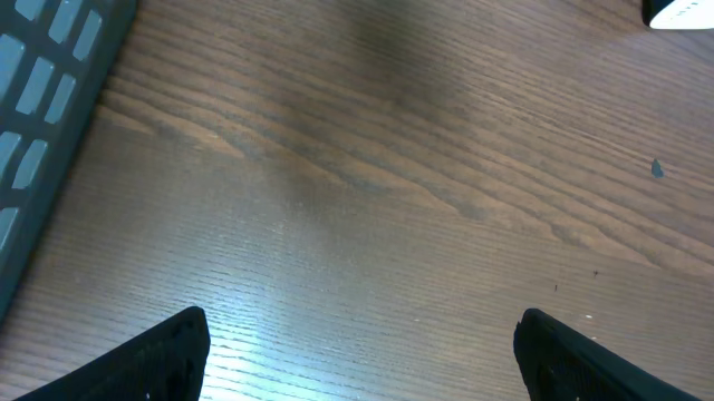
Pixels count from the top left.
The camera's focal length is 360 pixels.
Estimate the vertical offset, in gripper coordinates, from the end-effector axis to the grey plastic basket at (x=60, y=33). Up 69 millimeters.
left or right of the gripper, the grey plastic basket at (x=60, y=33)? Left.
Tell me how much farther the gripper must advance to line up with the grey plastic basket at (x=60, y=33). Approx. 112 millimeters.
